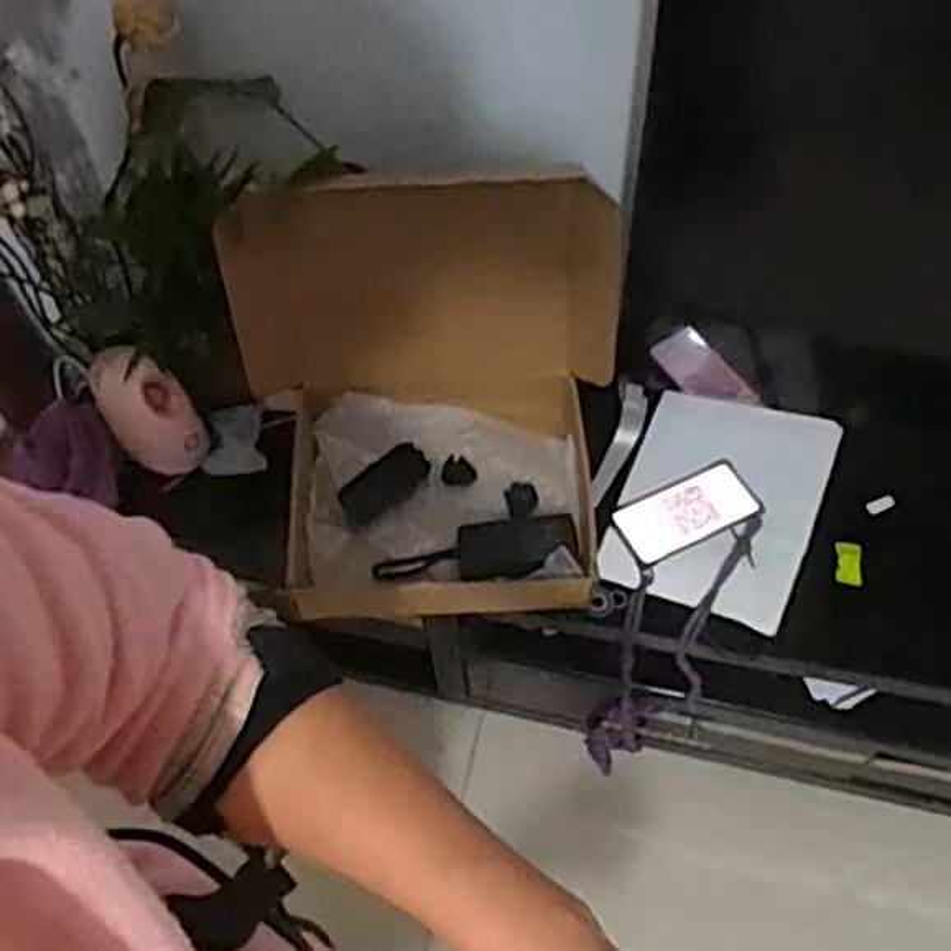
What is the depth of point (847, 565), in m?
1.09
